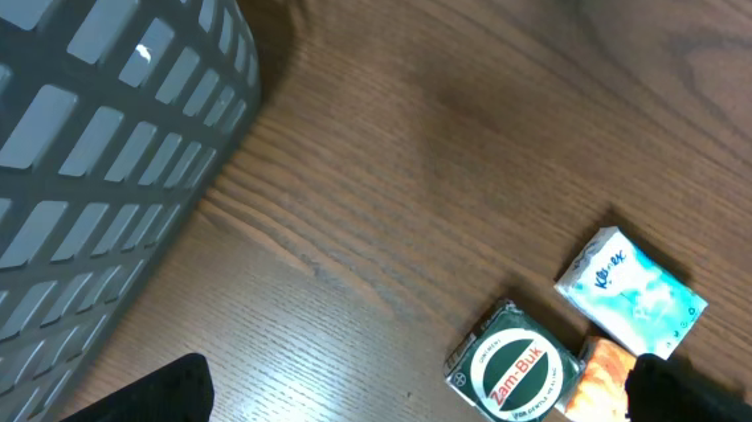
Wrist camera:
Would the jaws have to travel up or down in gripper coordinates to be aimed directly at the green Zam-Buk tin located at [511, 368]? Go down.
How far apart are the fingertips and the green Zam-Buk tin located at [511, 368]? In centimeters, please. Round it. I estimate 18 cm.
